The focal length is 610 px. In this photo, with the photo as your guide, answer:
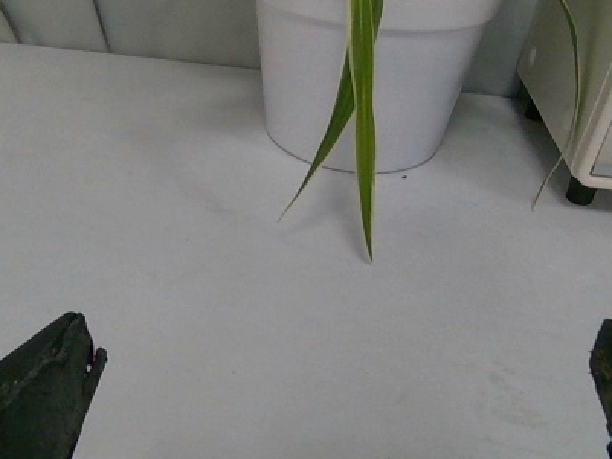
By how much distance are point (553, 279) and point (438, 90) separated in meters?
0.14

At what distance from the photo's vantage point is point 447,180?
448 mm

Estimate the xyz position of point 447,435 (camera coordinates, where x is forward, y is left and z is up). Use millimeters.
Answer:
(261, -60, -87)

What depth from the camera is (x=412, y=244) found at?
376 millimetres

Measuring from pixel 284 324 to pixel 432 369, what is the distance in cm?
7.5

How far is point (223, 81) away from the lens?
0.58m

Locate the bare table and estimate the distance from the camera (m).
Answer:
[96, 232], 0.362 m

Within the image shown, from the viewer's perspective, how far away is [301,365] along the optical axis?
0.28m

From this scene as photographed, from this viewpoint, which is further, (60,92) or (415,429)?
(60,92)

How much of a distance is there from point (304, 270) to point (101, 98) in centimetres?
28.7

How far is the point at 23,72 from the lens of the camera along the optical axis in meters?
0.56

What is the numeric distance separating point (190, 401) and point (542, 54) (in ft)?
1.31

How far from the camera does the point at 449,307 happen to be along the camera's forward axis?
33.0 cm

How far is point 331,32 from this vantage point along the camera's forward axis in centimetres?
37.4

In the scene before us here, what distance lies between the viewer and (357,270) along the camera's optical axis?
0.35 m

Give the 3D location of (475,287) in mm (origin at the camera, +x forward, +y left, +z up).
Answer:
(347, -95, -33)

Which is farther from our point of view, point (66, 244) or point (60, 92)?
point (60, 92)

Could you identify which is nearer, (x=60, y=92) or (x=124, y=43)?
(x=60, y=92)
